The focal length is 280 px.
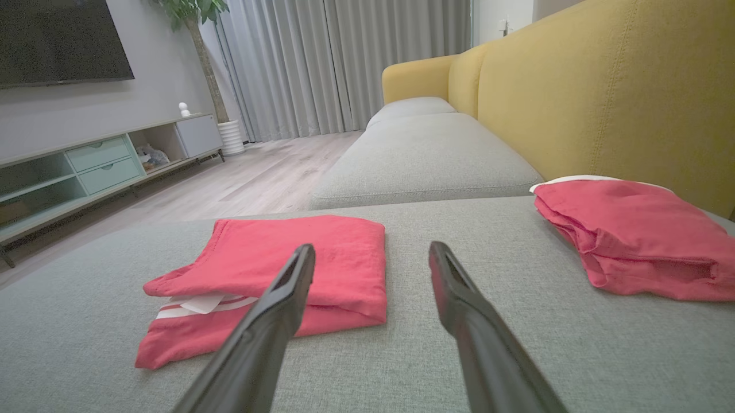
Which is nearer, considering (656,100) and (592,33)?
(656,100)

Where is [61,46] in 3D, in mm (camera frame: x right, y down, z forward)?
(-2006, -1199, 1711)

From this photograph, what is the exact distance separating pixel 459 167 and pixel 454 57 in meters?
2.270

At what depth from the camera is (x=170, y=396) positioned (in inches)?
7.91

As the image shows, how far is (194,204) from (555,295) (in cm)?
203.4

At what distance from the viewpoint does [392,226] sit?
37.2cm

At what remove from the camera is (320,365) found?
20.4 centimetres

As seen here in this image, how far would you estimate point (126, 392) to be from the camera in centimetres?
20.8

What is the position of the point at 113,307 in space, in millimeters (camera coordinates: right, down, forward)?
(-277, 85, 300)

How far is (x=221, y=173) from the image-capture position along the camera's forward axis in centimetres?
247.5

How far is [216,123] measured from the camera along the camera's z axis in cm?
305.8

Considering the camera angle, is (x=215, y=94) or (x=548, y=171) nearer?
(x=548, y=171)

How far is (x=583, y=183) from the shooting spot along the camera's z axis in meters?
0.319

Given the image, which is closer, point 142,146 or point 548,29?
point 548,29

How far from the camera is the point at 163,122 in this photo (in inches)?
88.15

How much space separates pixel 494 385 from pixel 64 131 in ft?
9.110

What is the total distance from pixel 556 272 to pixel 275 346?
26.8 cm
